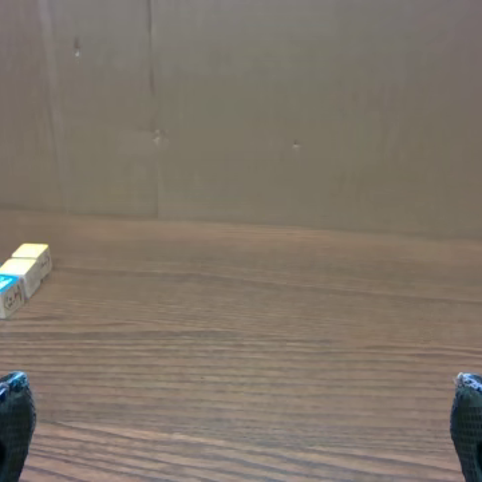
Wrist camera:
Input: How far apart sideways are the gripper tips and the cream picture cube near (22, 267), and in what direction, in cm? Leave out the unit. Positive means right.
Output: -22.5
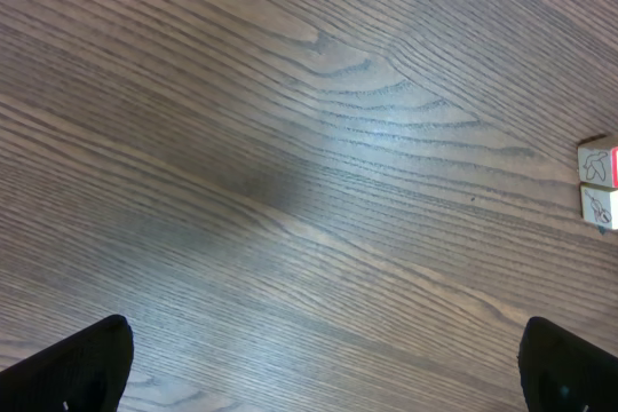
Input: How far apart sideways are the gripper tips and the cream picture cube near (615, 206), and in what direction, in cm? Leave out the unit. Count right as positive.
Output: +21.9
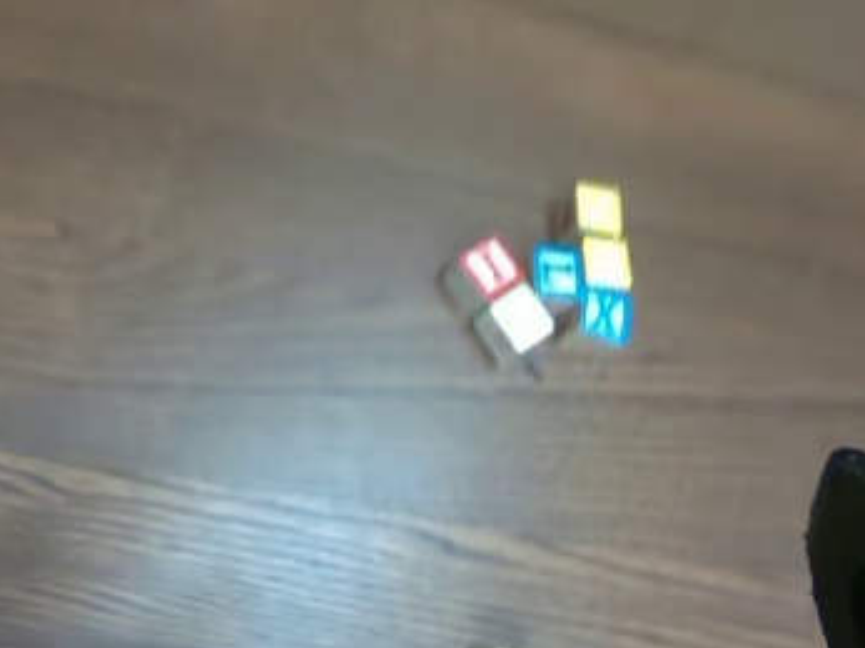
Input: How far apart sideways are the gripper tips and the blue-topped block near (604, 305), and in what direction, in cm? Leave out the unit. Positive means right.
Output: +13.2
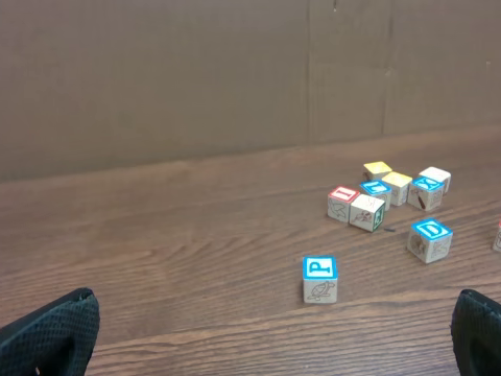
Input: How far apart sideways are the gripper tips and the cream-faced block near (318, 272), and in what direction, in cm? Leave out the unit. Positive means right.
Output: +4.4
